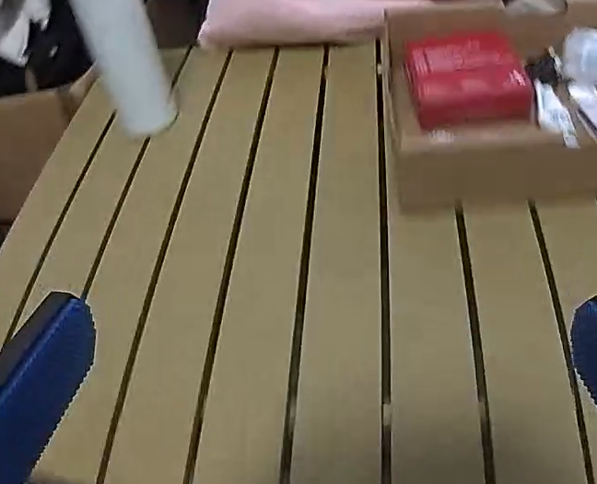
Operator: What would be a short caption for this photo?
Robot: Gripper over a slatted table
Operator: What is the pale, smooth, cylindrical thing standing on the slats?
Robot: It is a plain white cylinder, like a tumbler or bottle.
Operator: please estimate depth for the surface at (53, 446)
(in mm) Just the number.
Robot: 341
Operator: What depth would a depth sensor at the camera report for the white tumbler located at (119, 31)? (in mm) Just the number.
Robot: 462
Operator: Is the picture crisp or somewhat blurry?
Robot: Somewhat blurry
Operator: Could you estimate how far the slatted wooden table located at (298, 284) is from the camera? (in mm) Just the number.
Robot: 401
